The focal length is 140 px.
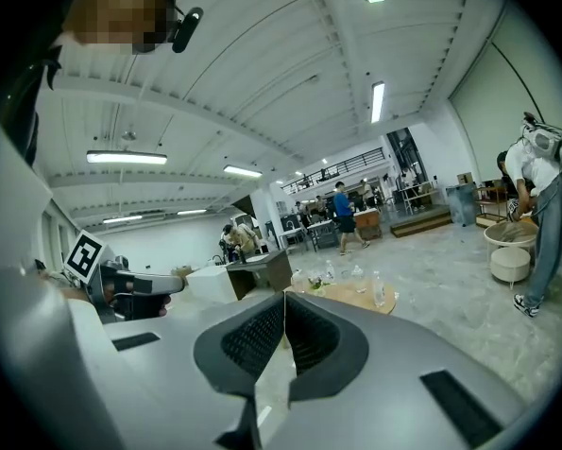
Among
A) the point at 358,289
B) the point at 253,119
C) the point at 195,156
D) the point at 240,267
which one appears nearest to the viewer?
the point at 358,289

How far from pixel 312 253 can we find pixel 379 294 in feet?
10.874

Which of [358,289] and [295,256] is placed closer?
[358,289]

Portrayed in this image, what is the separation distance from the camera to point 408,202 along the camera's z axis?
303.5cm

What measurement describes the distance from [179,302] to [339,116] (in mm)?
5637

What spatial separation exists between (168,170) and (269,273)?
3.012 metres

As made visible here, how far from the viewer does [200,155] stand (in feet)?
8.160

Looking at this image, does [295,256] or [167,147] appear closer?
[167,147]

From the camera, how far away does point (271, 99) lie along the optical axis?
168.6cm

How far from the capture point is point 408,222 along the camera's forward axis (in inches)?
106.68

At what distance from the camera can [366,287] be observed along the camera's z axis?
918 mm

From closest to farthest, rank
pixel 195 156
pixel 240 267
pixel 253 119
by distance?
pixel 240 267
pixel 253 119
pixel 195 156

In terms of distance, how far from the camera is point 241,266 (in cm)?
175.9

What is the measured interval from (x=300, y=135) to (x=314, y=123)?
0.427m

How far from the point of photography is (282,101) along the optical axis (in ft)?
5.797

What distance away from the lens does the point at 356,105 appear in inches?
79.28

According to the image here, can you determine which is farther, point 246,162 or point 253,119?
point 246,162

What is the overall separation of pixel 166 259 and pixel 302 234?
200.97 inches

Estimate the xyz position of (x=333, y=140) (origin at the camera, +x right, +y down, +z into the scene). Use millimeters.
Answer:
(1382, -2241, 3321)

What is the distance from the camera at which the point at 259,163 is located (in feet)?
11.914

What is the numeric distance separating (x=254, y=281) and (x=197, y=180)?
2.818m

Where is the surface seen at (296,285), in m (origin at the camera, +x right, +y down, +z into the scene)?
(0.133, 0.547, 1.220)

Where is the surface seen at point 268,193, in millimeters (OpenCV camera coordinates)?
(-428, -1096, 4881)
